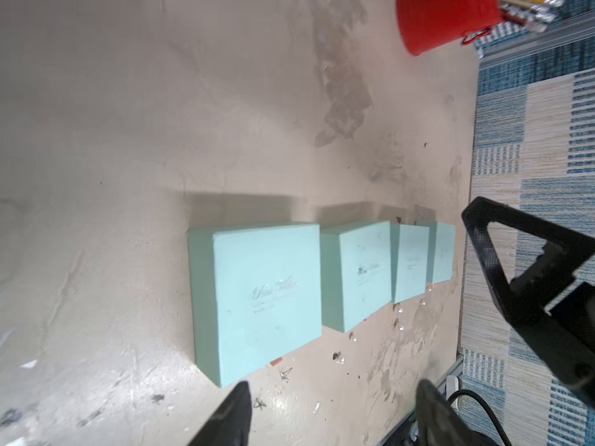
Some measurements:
From the image, the width of the box seen at (255, 276) is estimated at 3.6in.
The scene depth at the box seen at (255, 276) is 7.1in.
